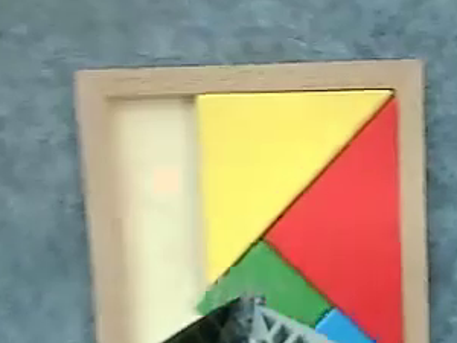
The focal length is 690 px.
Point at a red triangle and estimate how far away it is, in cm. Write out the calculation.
Pixel: (337, 234)
Opposite edges: (267, 235), (398, 231)
Apparent span = √((398 - 267)² + (235 - 231)²) = 131 px
Physical span ≈ 4.7 cm
Depth = focal length · physical span / apparent span = 690 · 4.7 / 131 = 24.8 cm
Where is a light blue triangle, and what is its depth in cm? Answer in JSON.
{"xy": [337, 320], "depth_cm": 25.1}
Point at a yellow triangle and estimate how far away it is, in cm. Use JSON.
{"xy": [267, 142], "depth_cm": 24.6}
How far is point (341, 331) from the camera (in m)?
0.251
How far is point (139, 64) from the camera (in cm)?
24.9
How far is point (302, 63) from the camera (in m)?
0.245
